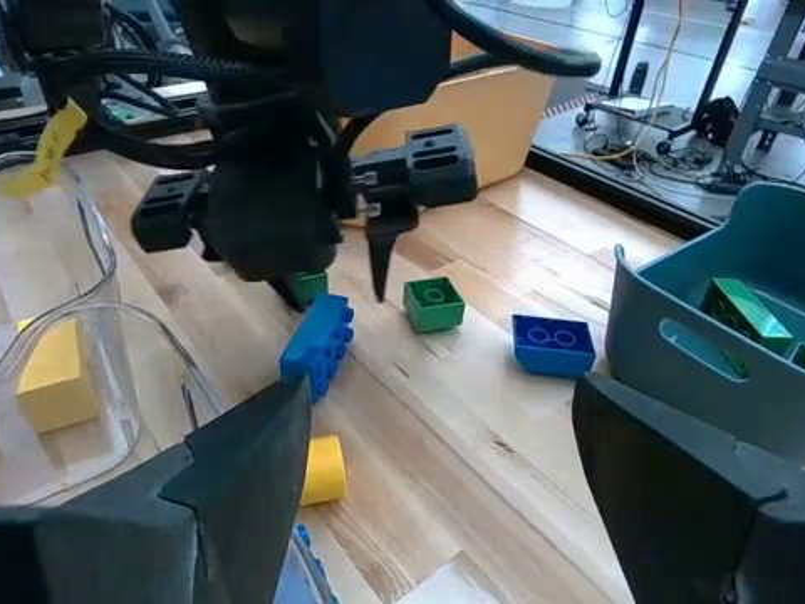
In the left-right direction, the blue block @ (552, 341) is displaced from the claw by 3.5 in right.
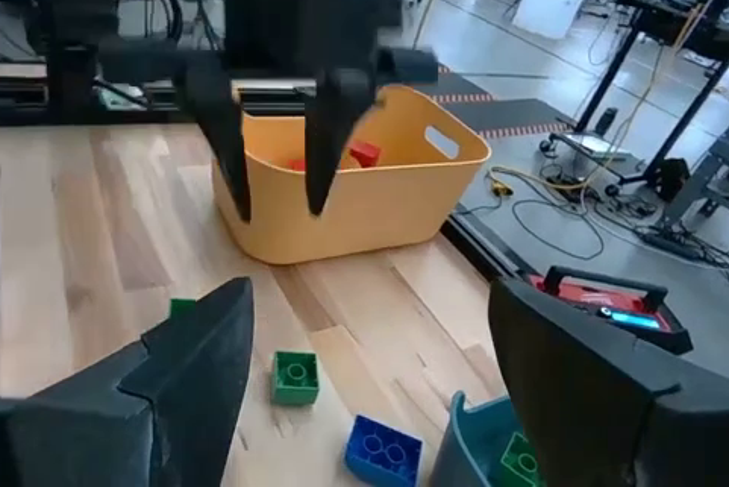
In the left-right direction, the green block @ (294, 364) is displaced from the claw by 1.2 in left.
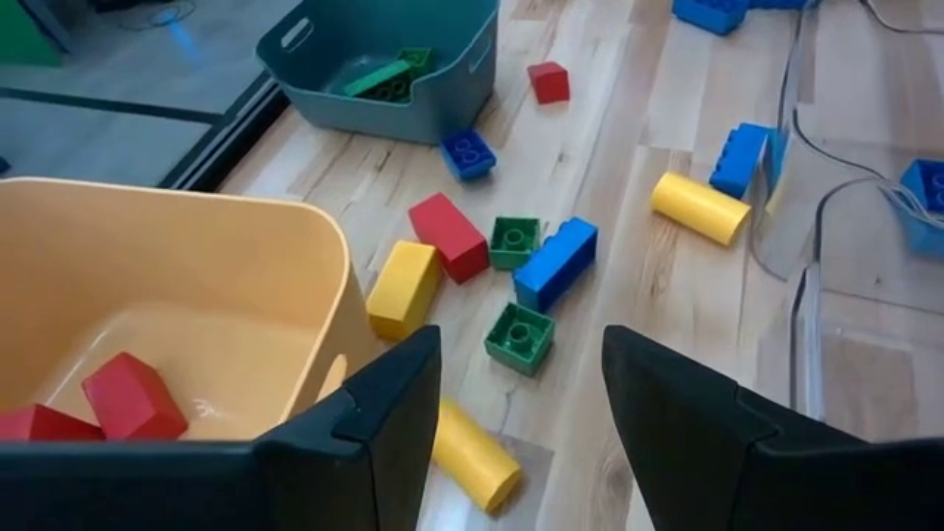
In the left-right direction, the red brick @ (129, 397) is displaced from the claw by 8.8 in left.
